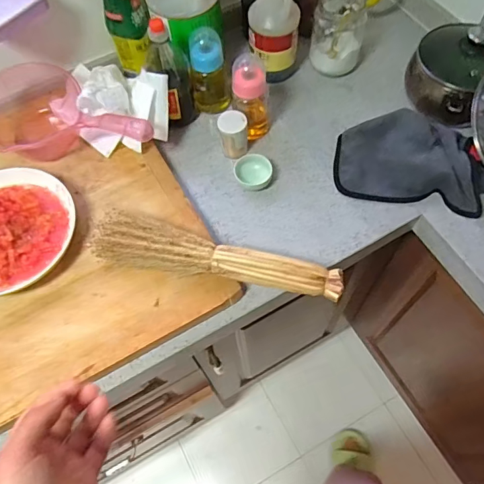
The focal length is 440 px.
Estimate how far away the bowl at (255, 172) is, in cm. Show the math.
Edges: (233, 172), (273, 172)
True span ≈ 6.6 cm
Span in pixels = 273 - 233 = 40 px
Distance from the camera = focal length · true span / span in pixels = 440 · 6.6 / 40 = 72.6 cm
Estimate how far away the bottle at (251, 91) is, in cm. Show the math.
Edges: (247, 52), (253, 140)
True span ≈ 14.7 cm
Span in pixels = √((253 - 247)² + (140 - 52)²) = 88 px
Distance from the camera = focal length · true span / span in pixels = 440 · 14.7 / 88 = 73.5 cm
